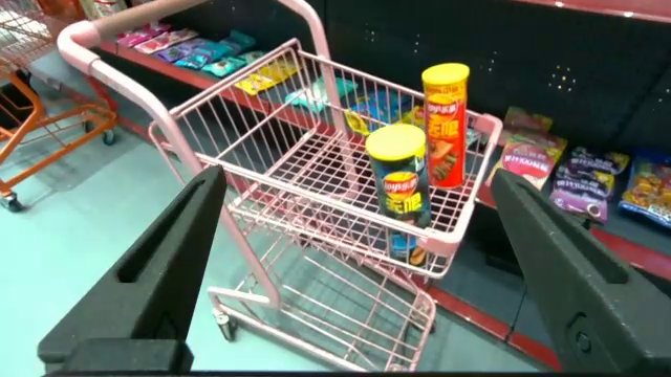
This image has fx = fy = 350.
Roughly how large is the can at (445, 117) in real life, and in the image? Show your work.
True span ≈ 20.6 cm
Endpoints: (445, 64), (445, 187)
Span in the image = 187 - 64 = 123 px
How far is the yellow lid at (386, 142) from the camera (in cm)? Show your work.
True span ≈ 6.6 cm
Endpoints: (366, 142), (425, 142)
Span in the image = 425 - 366 = 59 px
Distance = focal length × true span / span in the image = 350 × 6.6 / 59 = 39.2 cm
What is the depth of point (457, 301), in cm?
101.9
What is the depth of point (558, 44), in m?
0.783
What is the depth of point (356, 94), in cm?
108.3
